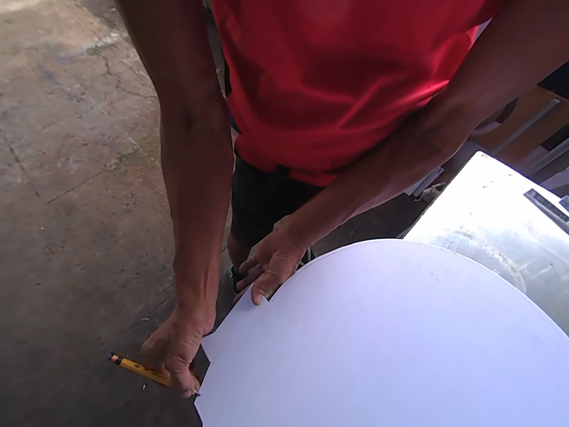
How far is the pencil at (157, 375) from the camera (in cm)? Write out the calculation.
Edge pixels: (108, 355), (199, 395)
Actual span across the view ≈ 13.5 cm
Apparent span = sqrt((199 - 108)^2 + (395 - 355)^2) = 99 px
Focal length ≈ 240 px
Depth = focal length * actual span / apparent span = 240 * 13.5 / 99 = 32.7 cm
